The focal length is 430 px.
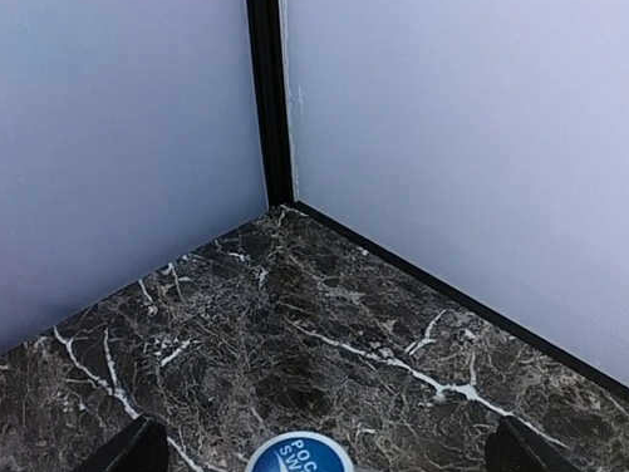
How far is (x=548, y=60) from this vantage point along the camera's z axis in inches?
11.24

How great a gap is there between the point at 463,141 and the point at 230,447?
1.118 feet

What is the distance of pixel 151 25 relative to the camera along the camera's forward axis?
0.417 meters

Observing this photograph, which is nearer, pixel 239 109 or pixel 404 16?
pixel 404 16

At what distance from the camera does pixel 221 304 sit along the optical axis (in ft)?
1.469

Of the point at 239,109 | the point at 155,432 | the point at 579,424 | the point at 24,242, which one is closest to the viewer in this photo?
the point at 155,432

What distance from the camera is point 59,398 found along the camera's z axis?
1.133ft

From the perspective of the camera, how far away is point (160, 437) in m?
0.093

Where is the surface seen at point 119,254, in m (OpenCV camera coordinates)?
(-0.247, 0.024, 0.509)

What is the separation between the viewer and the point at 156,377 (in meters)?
0.371

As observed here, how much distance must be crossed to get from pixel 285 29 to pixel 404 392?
440mm

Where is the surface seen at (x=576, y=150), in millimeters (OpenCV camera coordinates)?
(212, -69, 299)

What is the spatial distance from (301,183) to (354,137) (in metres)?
0.148

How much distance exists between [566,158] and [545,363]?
191 mm

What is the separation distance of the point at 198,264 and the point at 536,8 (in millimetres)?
443

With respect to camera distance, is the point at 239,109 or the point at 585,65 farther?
the point at 239,109

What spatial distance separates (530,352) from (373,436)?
17.5 centimetres

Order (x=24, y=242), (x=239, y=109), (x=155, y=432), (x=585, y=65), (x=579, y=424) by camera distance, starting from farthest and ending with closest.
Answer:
1. (x=239, y=109)
2. (x=24, y=242)
3. (x=579, y=424)
4. (x=585, y=65)
5. (x=155, y=432)

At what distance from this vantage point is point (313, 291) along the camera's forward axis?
457 mm

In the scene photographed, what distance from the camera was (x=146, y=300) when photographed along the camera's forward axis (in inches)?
17.98

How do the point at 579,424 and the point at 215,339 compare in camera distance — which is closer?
the point at 579,424

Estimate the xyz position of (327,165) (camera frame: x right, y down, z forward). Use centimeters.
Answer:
(1.6, -9.3, 55.7)

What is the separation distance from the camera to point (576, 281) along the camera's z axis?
34.5 centimetres
